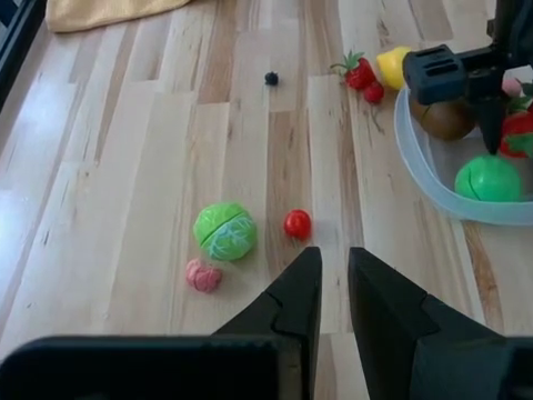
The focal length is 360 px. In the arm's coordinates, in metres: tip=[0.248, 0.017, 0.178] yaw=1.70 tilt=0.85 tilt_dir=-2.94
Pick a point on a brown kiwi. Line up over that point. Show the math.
Brown kiwi: at (446, 118)
Where the gripper would land: (342, 346)
Error right in the picture ~ 0.106 m
Error up in the picture ~ 0.192 m
Picture right, in the arm's axes = (cos(yaw), sin(yaw)) = (cos(1.70), sin(1.70)) = (-0.129, 0.992)
Picture up, in the arm's axes = (-sin(yaw), cos(yaw)) = (-0.992, -0.129)
Move = error right * picture right + error up * picture up = 0.106 * (-0.129, 0.992) + 0.192 * (-0.992, -0.129) = (-0.204, 0.080) m
Target = tip + move = (0.248, 0.017) + (-0.204, 0.080) = (0.044, 0.097) m
Distance to move = sqrt((-0.204)**2 + 0.080**2) = 0.219 m
Lined up before the move (within 0.02 m)? 0.219 >= 0.02, so no
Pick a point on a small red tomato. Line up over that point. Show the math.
Small red tomato: at (297, 223)
Where the gripper would land: (342, 346)
Error right in the picture ~ -0.035 m
Error up in the picture ~ 0.098 m
Picture right, in the arm's axes = (cos(yaw), sin(yaw)) = (cos(1.70), sin(1.70)) = (-0.129, 0.992)
Picture up, in the arm's axes = (-sin(yaw), cos(yaw)) = (-0.992, -0.129)
Move = error right * picture right + error up * picture up = -0.035 * (-0.129, 0.992) + 0.098 * (-0.992, -0.129) = (-0.093, -0.047) m
Target = tip + move = (0.248, 0.017) + (-0.093, -0.047) = (0.155, -0.030) m
Distance to move = sqrt((-0.093)**2 + (-0.047)**2) = 0.104 m
Lined up before the move (within 0.02 m)? 0.104 >= 0.02, so no
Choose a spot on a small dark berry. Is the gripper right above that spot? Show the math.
Small dark berry: at (272, 77)
Where the gripper would land: (342, 346)
Error right in the picture ~ -0.064 m
Error up in the picture ~ 0.277 m
Picture right, in the arm's axes = (cos(yaw), sin(yaw)) = (cos(1.70), sin(1.70)) = (-0.129, 0.992)
Picture up, in the arm's axes = (-sin(yaw), cos(yaw)) = (-0.992, -0.129)
Move = error right * picture right + error up * picture up = -0.064 * (-0.129, 0.992) + 0.277 * (-0.992, -0.129) = (-0.267, -0.099) m
Target = tip + move = (0.248, 0.017) + (-0.267, -0.099) = (-0.019, -0.082) m
Distance to move = sqrt((-0.267)**2 + (-0.099)**2) = 0.285 m
Lined up (within 0.02 m)? 0.285 >= 0.02, so no
